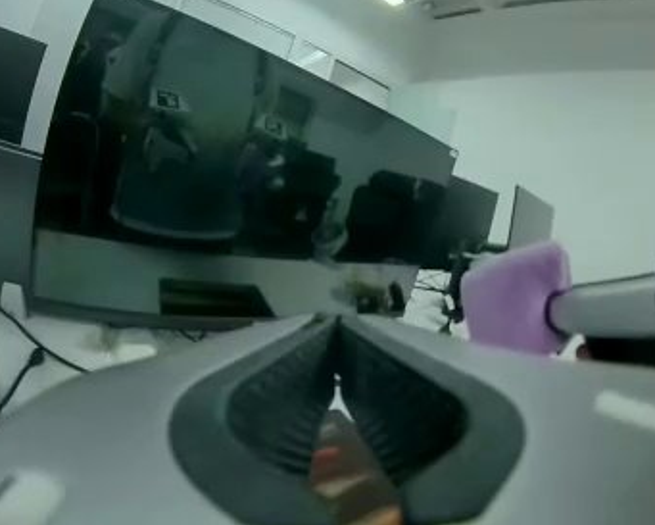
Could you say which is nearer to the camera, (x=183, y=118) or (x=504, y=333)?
(x=504, y=333)

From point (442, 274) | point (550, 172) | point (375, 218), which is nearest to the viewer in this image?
point (375, 218)

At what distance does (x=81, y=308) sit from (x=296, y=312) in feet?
0.98

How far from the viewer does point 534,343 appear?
155 mm

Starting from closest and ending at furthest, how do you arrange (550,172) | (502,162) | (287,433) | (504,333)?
1. (287,433)
2. (504,333)
3. (550,172)
4. (502,162)

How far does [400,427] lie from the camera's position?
0.09m

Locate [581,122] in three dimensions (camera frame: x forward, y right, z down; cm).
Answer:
(178.6, 219.7, -103.6)

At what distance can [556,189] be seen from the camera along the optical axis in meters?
2.02

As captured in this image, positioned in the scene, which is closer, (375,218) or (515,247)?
(375,218)

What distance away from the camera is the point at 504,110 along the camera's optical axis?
228.7 cm

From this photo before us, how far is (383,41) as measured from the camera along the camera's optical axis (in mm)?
2797

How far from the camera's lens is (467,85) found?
100.83 inches

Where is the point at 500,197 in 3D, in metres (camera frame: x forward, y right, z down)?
(2.396, 1.600, -0.527)

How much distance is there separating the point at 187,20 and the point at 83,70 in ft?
0.40

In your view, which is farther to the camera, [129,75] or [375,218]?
[375,218]

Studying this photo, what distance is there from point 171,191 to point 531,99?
3.09m

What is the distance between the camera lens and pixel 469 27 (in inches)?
97.70

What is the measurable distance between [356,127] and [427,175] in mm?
191

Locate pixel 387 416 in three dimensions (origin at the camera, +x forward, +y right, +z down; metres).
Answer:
(0.096, 0.019, 0.052)

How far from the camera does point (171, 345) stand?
470 mm

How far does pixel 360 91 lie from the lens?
3059 mm

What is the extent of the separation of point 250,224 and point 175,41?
232 millimetres

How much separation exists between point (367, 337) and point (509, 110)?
312.1cm
